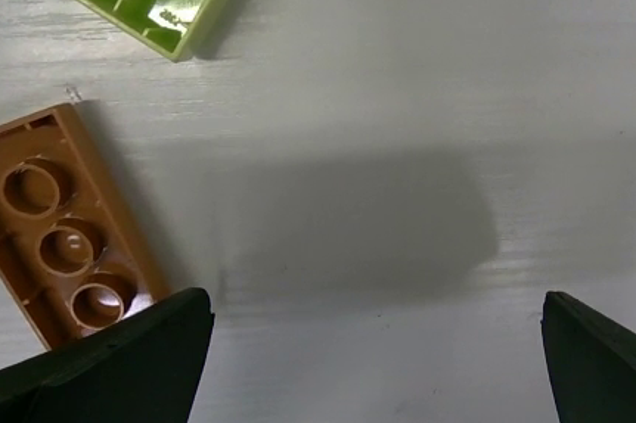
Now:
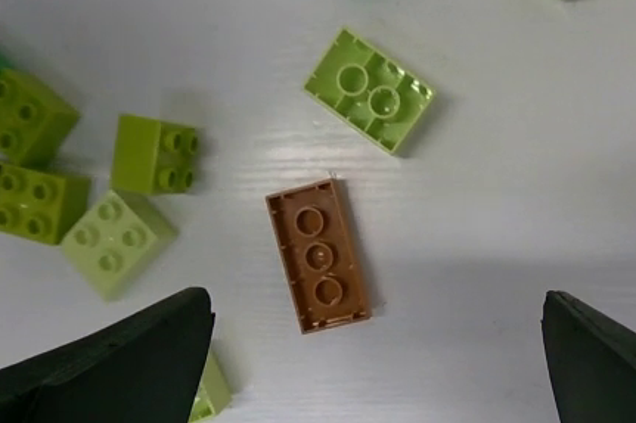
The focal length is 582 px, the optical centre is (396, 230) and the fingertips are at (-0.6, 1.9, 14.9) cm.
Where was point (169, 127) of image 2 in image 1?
out of view
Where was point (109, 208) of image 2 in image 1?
out of view
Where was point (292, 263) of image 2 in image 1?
[20, 265]
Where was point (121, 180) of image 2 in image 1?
out of view
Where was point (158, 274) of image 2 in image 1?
out of view
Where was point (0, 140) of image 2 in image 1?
out of view
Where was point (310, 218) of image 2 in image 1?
[35, 183]
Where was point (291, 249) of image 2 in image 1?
[12, 241]
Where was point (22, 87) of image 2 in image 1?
out of view
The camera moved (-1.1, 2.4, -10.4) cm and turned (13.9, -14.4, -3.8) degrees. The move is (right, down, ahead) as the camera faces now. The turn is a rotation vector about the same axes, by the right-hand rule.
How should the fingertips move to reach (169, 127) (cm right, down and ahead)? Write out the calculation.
In image 1: out of view, so can't triangulate
Depth by eye ≈ 24.4 cm
Right of the camera = (x - centre x) × depth / focal length = (169 - 396) × 24.4 / 582 = -9.5 cm
Down from the camera = (y - centre y) × depth / focal length = (127 - 230) × 24.4 / 582 = -4.3 cm
From the fingertips = (right, down, depth) - fingertips = (-9.5, -4.3, 24.4) - (-0.6, 1.9, 14.9) = (-8.9, -6.2, 9.5) cm
Between the fingers? no
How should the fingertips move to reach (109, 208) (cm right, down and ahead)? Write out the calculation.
In image 1: out of view, so can't triangulate
Depth by eye ≈ 25.4 cm
Right of the camera ≈ -12.7 cm
Down from the camera ≈ -1.0 cm
From the fingertips = (right, down, depth) - fingertips = (-12.7, -1.0, 25.4) - (-0.6, 1.9, 14.9) = (-12.1, -2.9, 10.5) cm
Between the fingers? no
